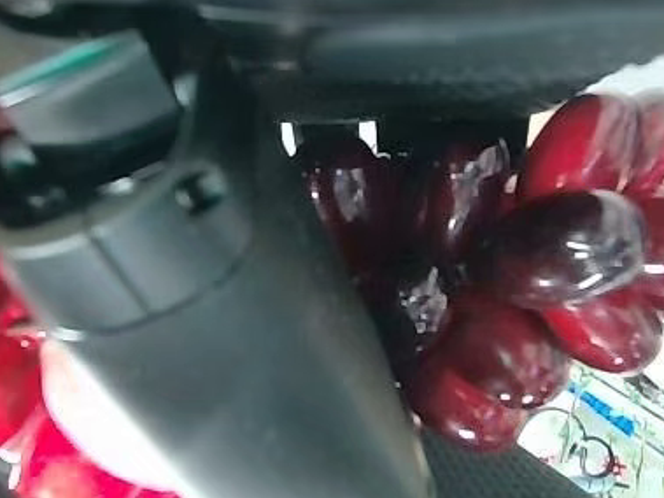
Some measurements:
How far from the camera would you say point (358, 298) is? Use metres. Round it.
About 0.08 metres from the camera.
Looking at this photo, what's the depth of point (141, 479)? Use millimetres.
Its depth is about 89 millimetres.
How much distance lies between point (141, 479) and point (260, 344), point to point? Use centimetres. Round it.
I get 5 centimetres.
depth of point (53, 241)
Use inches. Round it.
I'd estimate 2 inches.
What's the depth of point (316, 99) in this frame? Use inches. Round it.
The camera is 3 inches from point (316, 99).
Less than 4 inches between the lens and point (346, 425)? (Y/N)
Y
